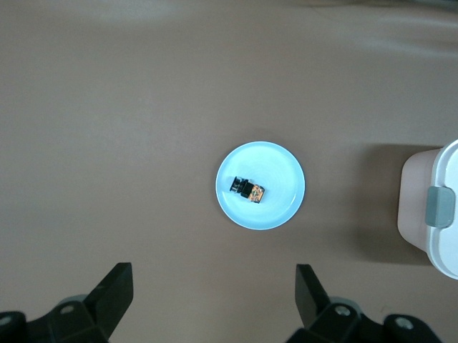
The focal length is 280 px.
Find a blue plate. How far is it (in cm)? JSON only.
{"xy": [279, 172], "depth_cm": 59.1}
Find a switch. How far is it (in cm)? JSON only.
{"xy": [248, 189], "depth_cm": 56.6}
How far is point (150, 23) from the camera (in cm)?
58.4
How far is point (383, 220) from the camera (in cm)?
59.6
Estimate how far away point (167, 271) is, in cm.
60.9
